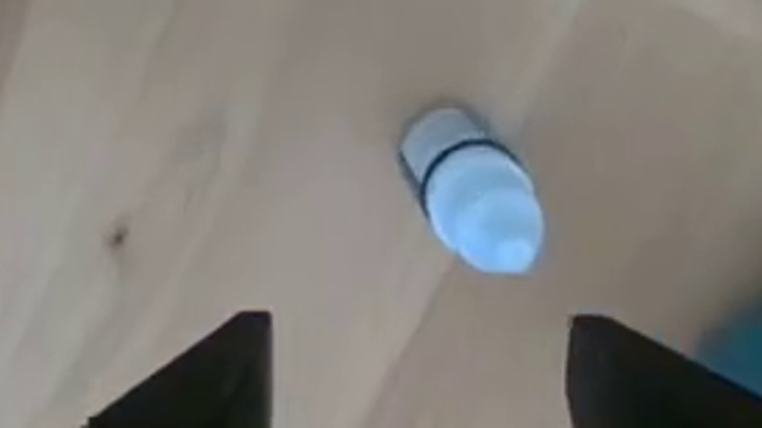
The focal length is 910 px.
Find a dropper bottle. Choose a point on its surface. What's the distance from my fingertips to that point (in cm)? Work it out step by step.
Where the fingertips would meet: pixel (434, 357), depth ≈ 10.9 cm
Dropper bottle: pixel (468, 193), depth ≈ 14.3 cm
Ahead = object depth - fingertip depth = 14.3 - 10.9 = 3.4 cm
Right of the fingertips ≈ 0.9 cm
Down from the fingertips ≈ -2.0 cm
Straight-line distance = √(ahead² + right² + down²) = √(3.4² + 0.9² + (-2.0)²) = 4.0 cm
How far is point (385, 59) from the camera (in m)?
0.171
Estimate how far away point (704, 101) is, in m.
0.182
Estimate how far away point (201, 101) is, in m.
0.170
